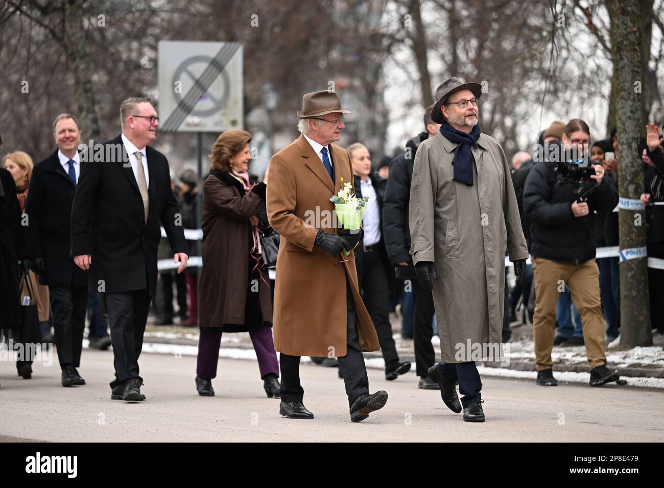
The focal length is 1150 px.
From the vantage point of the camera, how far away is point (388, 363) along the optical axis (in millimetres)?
10883

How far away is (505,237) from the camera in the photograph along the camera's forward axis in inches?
314

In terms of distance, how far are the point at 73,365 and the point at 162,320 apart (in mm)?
7169

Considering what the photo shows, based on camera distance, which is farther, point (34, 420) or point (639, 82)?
point (639, 82)

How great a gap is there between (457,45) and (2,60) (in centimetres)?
956

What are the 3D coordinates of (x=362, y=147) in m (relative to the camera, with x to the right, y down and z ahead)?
(0.31, -0.98, 11.65)

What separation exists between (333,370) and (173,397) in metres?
2.91

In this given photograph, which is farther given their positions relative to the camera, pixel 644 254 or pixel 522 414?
pixel 644 254

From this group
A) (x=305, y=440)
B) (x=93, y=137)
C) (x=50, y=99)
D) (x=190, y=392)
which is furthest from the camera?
(x=50, y=99)

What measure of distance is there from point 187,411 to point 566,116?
640 inches

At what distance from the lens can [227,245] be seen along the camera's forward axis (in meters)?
9.68

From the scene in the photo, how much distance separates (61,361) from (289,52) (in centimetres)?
1932

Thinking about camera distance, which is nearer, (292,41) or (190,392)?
(190,392)

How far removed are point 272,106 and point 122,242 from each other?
21.7 metres

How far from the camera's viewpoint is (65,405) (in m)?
8.88

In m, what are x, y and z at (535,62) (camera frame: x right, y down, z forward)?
(3.42, -3.06, 19.28)

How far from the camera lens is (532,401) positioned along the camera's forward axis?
29.7ft

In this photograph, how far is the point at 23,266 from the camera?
11.0 metres

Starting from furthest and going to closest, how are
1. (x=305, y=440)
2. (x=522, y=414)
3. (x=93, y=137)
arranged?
(x=93, y=137) > (x=522, y=414) > (x=305, y=440)

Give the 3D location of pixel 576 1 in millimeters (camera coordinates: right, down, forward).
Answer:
(3172, -3146, 14875)

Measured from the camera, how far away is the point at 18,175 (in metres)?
12.3

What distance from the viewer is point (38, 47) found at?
58.4ft

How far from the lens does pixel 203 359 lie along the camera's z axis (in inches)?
386
